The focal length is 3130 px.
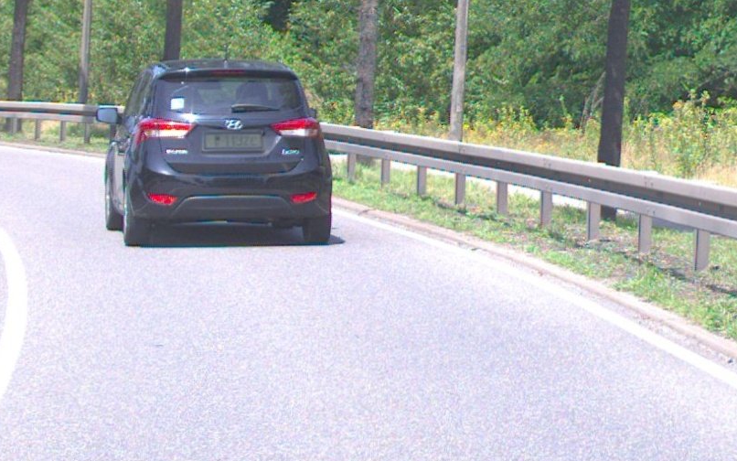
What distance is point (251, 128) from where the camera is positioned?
84.6 feet

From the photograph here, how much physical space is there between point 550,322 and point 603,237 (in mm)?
7569

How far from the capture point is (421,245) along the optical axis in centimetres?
2685

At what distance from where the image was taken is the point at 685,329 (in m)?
18.5

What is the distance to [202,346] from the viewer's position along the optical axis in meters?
17.9

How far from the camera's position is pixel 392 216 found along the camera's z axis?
103ft

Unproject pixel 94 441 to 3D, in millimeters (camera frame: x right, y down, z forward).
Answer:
(-1153, 882, 13324)

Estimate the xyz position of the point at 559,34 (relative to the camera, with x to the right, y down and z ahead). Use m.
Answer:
(3.52, -3.59, 57.60)

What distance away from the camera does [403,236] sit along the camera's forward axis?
28.3m

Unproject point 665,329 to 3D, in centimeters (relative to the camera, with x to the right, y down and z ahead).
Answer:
(178, 59, 1873)

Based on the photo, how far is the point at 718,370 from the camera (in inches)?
634

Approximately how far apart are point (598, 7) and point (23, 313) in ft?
126

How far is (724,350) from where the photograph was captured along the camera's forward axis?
17.1m

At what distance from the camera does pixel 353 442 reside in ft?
43.3
